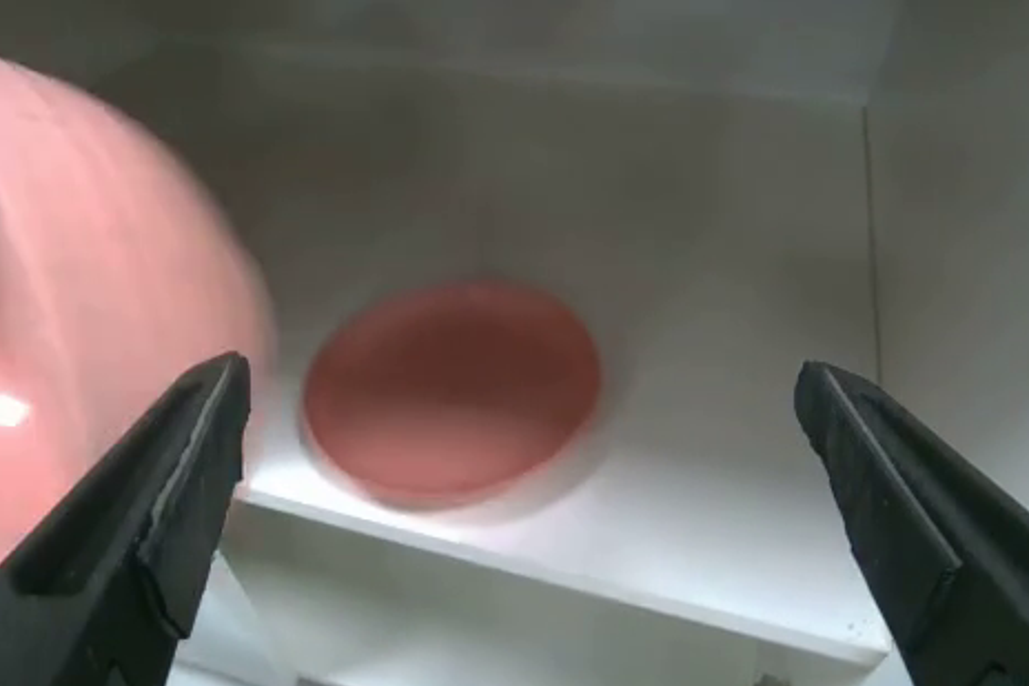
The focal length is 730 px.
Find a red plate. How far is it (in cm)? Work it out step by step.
Pixel: (455, 389)
Opposite edges: (306, 427), (599, 364)
Size in pixels = sqrt((599 - 306)^2 + (427 - 364)^2) = 300 px
Actual size ≈ 17.6 cm
Depth = focal length * actual size / size in pixels = 730 * 17.6 / 300 = 42.8 cm
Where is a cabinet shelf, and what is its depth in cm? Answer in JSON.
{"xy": [502, 545], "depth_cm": 37.7}
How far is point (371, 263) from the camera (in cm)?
55.6
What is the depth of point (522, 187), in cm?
61.4
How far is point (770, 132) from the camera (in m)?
0.648
